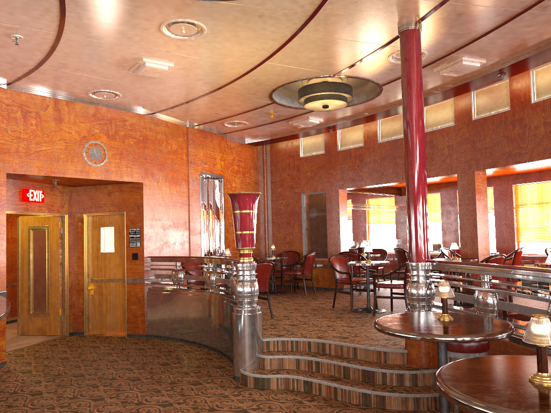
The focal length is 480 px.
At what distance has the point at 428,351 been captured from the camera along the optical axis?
449 centimetres

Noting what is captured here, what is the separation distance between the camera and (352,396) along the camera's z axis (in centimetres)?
435

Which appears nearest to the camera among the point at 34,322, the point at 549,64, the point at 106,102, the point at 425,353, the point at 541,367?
the point at 541,367

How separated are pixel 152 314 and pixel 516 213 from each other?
732cm

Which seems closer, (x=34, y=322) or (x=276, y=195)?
(x=34, y=322)

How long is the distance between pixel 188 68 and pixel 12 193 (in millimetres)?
3244

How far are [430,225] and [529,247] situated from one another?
2290 millimetres

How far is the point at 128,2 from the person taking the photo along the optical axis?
13.6 feet

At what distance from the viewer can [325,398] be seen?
14.7 ft

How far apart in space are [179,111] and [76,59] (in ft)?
7.87

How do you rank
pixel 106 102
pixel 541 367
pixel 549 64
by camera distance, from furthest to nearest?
pixel 106 102, pixel 549 64, pixel 541 367

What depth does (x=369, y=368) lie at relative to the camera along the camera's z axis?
4521 millimetres

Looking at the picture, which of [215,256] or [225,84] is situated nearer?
[225,84]

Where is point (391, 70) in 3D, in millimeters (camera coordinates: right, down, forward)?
(1471, -1814, 6053)

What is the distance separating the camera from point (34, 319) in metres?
7.90

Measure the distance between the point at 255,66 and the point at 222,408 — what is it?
12.6 feet

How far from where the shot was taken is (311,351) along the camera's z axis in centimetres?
521

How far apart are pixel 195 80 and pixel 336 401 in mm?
4249

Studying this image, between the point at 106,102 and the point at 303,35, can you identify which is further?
the point at 106,102

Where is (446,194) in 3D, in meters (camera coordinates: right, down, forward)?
(3.90, -0.43, 10.89)

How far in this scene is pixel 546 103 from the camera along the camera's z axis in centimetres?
625

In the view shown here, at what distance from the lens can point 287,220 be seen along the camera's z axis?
10.6 m

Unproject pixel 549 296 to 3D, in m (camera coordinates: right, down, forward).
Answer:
(1.87, 0.57, 3.25)
